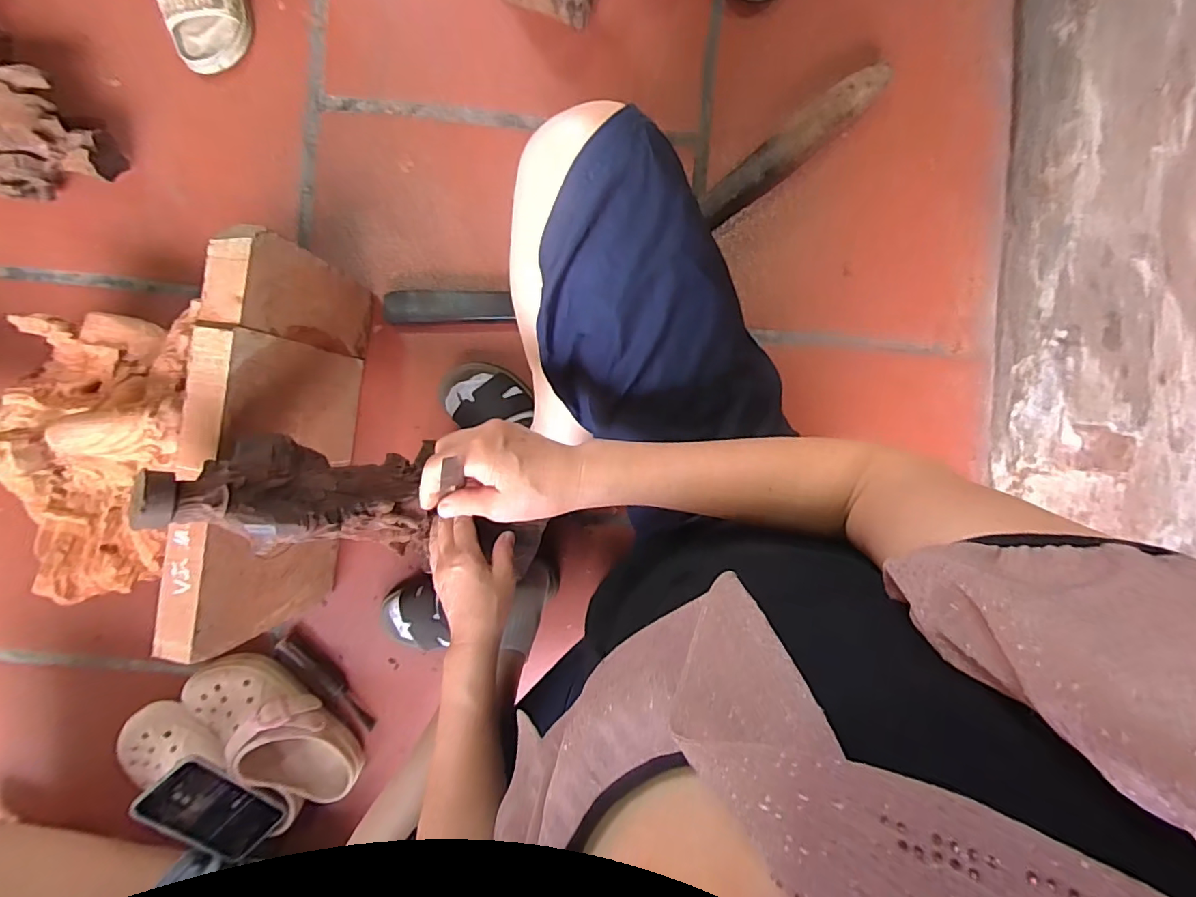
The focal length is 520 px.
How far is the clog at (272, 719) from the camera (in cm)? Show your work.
Edge pixels: (206, 664), (341, 799)
True span: about 24.8 cm
Apparent span = sqrt((341 - 206)^2 + (799 - 664)^2) = 191 px
Distance from the camera = focal length * true span / apparent span = 520 * 24.8 / 191 = 67.5 cm
